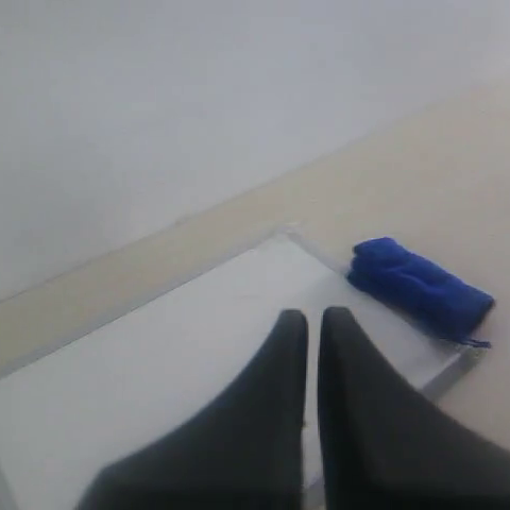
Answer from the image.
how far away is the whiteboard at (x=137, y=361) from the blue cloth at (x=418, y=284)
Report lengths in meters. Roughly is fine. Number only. 0.30
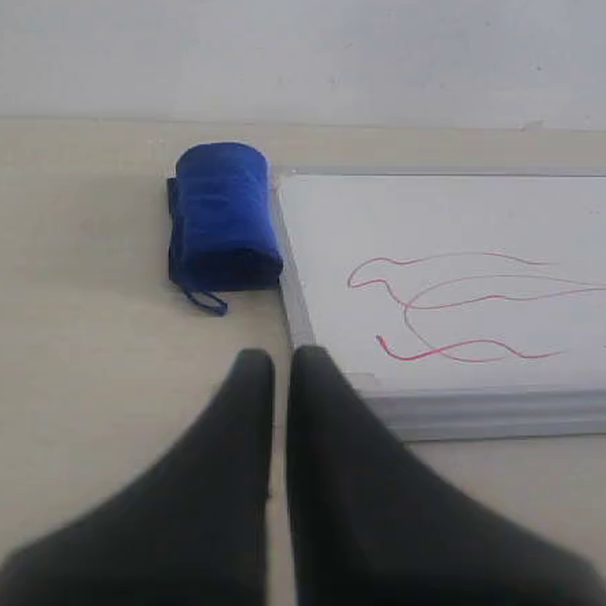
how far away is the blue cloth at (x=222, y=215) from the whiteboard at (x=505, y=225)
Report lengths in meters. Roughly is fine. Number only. 0.24
